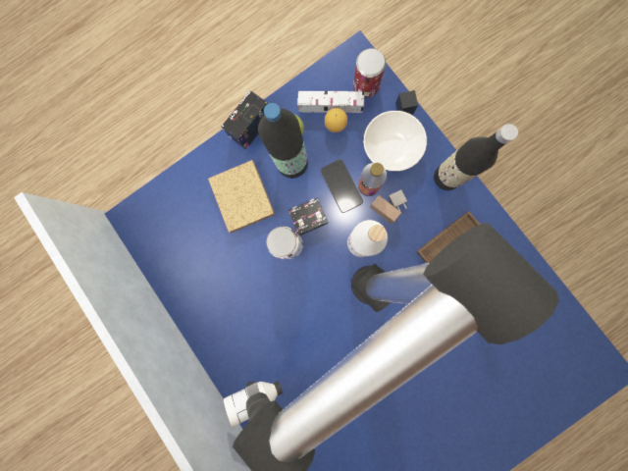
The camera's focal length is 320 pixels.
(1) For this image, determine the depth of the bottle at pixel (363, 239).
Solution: approximately 63 centimetres
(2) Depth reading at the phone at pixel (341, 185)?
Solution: approximately 87 centimetres
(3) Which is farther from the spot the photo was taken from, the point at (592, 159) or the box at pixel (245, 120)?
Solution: the point at (592, 159)
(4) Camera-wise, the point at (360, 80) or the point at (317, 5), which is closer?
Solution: the point at (360, 80)
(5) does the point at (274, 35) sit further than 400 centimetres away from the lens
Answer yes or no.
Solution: no
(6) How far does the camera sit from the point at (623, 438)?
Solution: approximately 148 centimetres
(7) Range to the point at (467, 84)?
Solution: approximately 166 centimetres
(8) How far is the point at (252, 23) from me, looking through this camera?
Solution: approximately 176 centimetres
